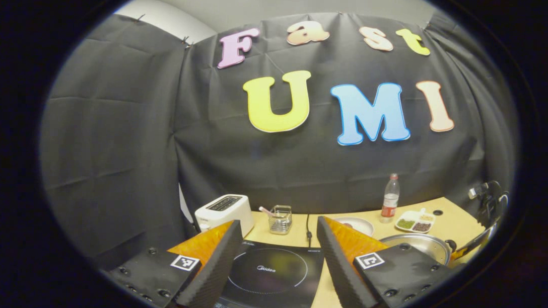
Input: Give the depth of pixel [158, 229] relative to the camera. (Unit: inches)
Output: 25.4in
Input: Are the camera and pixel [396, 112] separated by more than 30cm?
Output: yes
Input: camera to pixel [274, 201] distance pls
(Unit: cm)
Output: 78.6cm
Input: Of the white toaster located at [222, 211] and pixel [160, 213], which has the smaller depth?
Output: the white toaster located at [222, 211]
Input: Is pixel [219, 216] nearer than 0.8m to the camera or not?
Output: yes
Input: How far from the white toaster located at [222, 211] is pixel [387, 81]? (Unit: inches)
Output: 38.8in
